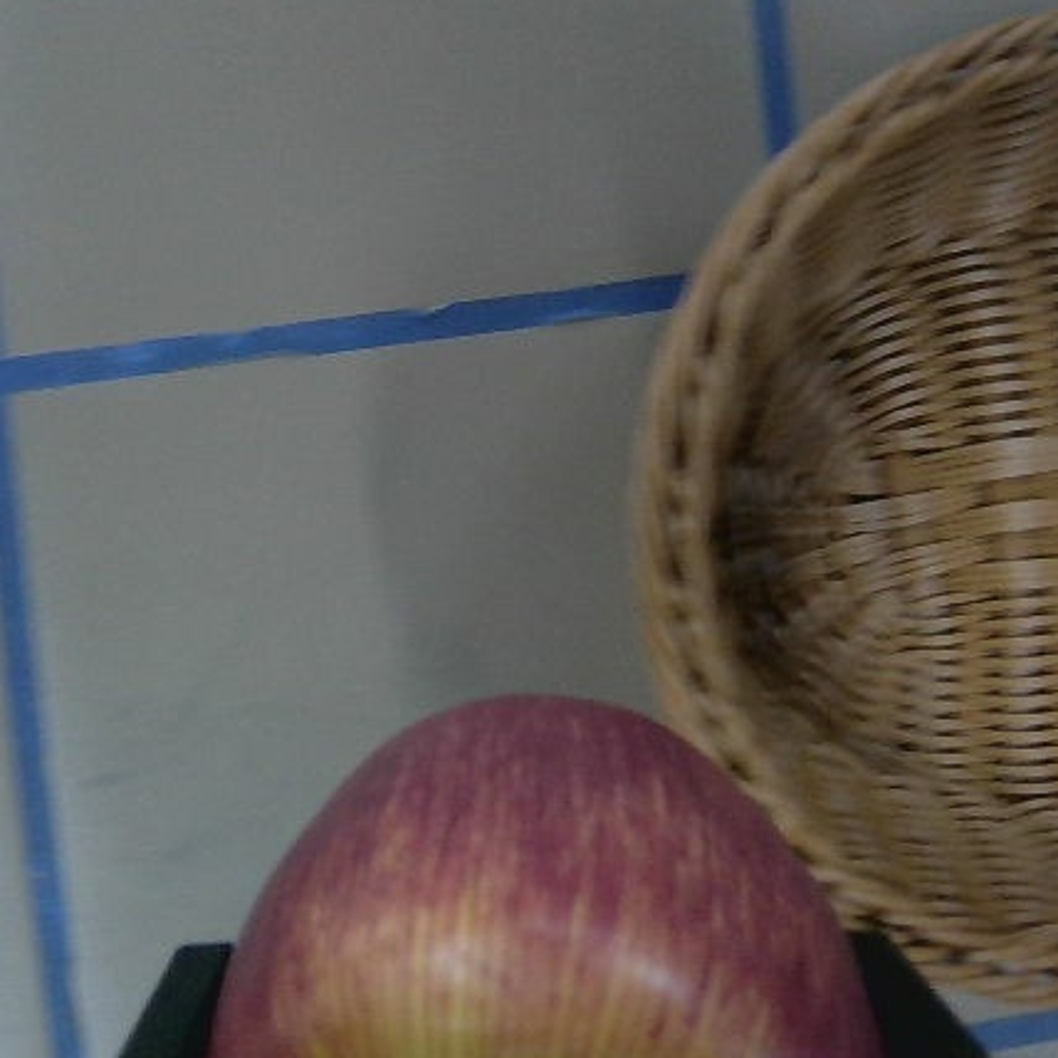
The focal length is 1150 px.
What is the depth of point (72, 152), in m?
0.323
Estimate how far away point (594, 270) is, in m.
0.333
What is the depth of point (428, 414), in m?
0.332
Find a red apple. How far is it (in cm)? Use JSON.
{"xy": [537, 940], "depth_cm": 11.2}
